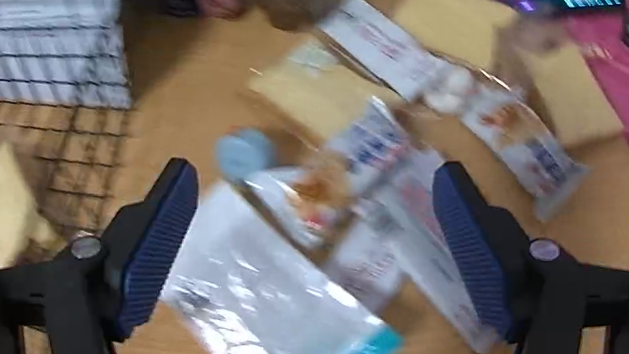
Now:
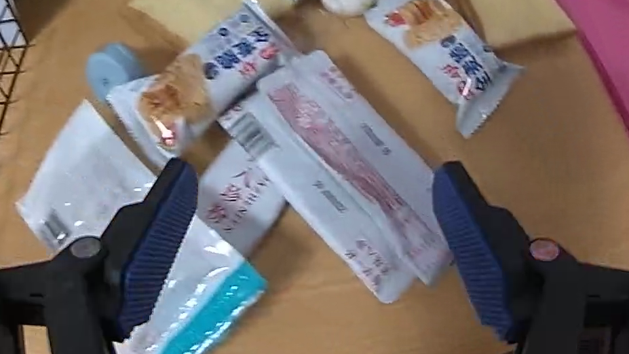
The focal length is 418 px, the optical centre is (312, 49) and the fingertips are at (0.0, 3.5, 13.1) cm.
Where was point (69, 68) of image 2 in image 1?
[185, 140]
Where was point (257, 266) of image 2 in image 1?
[391, 328]
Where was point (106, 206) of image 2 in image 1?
[256, 282]
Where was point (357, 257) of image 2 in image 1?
[460, 318]
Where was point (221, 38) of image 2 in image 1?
[356, 135]
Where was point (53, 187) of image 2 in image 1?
[195, 263]
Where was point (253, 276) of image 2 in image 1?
[389, 337]
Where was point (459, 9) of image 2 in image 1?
[538, 112]
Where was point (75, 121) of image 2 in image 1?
[212, 200]
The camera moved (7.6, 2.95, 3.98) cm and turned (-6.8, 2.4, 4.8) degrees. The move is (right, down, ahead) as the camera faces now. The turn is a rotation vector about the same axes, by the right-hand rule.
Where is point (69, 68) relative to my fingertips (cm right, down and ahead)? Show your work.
Same point in image 1: (185, 140)
Lens distortion: too large to triangulate
Depth ≈ 28.7 cm
Right of the camera ≈ -19.0 cm
Down from the camera ≈ 1.5 cm
Offset = (right, down, depth) − fingertips = (-19.0, 1.5, 28.7) − (0.0, 3.5, 13.1) = (-19.0, -2.0, 15.6) cm
Between the fingers? no
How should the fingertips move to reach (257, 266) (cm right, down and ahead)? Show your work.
Same point in image 1: (391, 328)
Lens distortion: too large to triangulate
Depth ≈ 20.3 cm
Right of the camera ≈ -3.0 cm
Down from the camera ≈ 11.7 cm
Offset = (right, down, depth) − fingertips = (-3.0, 11.7, 20.3) − (0.0, 3.5, 13.1) = (-3.0, 8.2, 7.2) cm
Between the fingers? no
